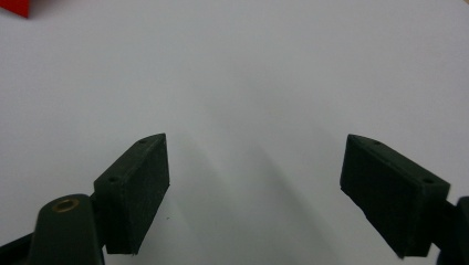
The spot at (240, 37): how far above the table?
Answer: 0.0 centimeters
